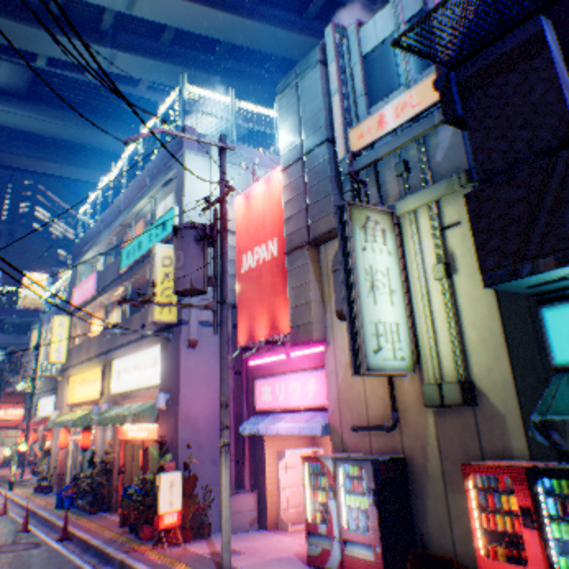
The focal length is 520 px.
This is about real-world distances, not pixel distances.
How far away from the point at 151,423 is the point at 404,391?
33.0 feet

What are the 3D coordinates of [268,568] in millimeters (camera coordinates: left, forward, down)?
(375, 12009, 5714)

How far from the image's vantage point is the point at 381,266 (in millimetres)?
10875

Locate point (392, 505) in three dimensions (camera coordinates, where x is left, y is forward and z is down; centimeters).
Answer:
(-199, 1073, 400)

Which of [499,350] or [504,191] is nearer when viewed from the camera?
[504,191]

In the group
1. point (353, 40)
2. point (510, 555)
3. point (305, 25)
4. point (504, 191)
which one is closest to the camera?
point (504, 191)

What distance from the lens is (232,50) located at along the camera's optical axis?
31143 millimetres

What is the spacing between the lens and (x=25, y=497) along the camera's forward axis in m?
25.2

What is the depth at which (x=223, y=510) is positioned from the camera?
11674 mm

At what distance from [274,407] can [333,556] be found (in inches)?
199

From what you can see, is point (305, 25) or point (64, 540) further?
point (305, 25)

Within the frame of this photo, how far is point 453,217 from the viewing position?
1051 centimetres

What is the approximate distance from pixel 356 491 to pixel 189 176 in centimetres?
1125

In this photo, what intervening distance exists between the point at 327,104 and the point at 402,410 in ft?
25.8

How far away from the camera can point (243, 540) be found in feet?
48.5

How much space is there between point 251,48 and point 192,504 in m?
24.0

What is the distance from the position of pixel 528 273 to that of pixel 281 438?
12.2m

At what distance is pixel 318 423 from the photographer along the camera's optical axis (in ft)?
43.9

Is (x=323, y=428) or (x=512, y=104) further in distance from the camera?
(x=323, y=428)

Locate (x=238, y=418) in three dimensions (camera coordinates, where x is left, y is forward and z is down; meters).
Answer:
(1.45, 17.04, 3.98)

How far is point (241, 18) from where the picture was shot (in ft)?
87.1

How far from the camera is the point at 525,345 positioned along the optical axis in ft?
32.3

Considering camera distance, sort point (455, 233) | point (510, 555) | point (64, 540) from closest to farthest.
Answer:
point (510, 555)
point (455, 233)
point (64, 540)
